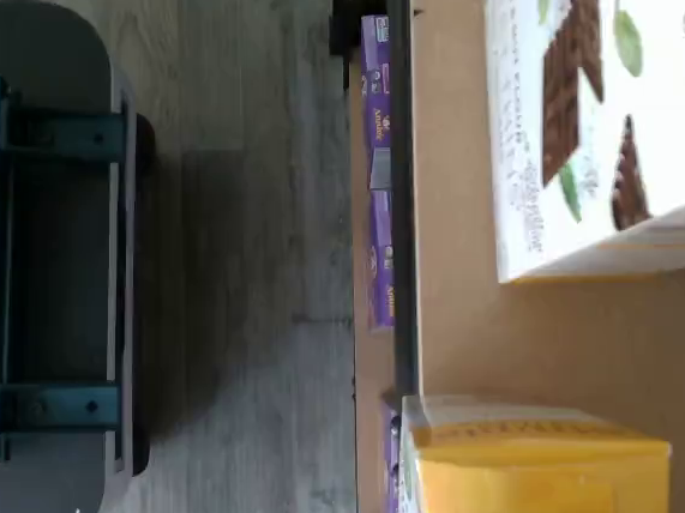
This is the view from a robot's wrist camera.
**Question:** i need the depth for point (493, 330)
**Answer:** about 26.5cm

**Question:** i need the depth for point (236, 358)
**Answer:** about 97.0cm

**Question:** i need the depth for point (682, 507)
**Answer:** about 25.8cm

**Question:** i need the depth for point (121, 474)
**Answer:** about 67.7cm

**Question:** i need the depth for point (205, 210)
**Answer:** about 100.0cm

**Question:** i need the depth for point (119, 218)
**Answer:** about 68.3cm

